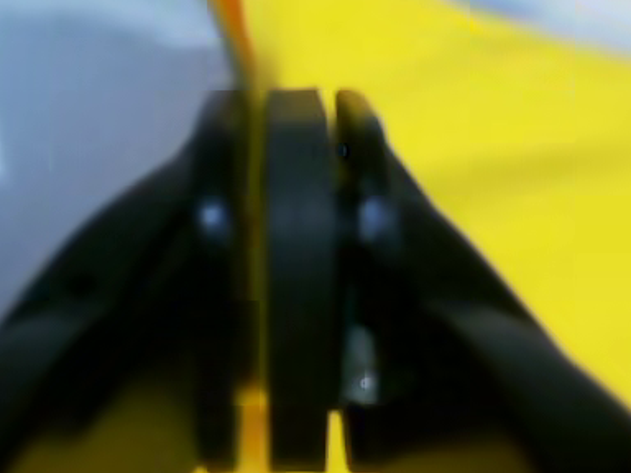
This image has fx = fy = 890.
Operator: For my depth test, please say which of the spot at pixel (214, 25) and the spot at pixel (569, 399) is the farther object.
Robot: The spot at pixel (214, 25)
Operator: From where this photo was taken, how far away is the spot at pixel (294, 421)? Round it.
Robot: About 0.10 meters
Operator: Which one is more distant from the lens: the spot at pixel (10, 215) or the spot at pixel (294, 125)?
Robot: The spot at pixel (10, 215)
Operator: depth of the spot at pixel (168, 217)
Round it.
Robot: About 0.09 meters
